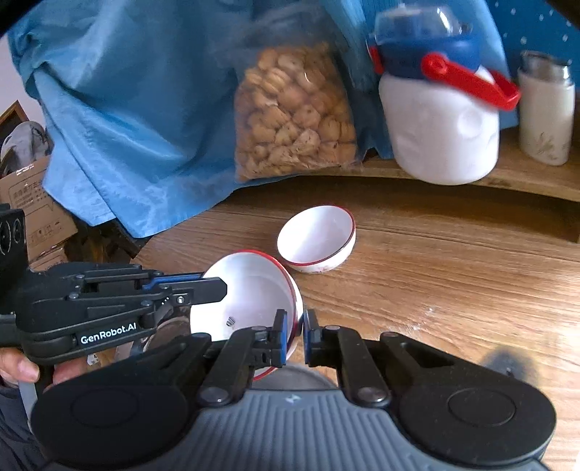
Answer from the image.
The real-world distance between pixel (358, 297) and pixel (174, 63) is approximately 38 cm.
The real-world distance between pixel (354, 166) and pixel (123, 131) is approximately 40 cm.
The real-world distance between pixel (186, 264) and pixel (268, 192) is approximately 18 cm.
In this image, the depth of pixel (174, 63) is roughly 28 cm.
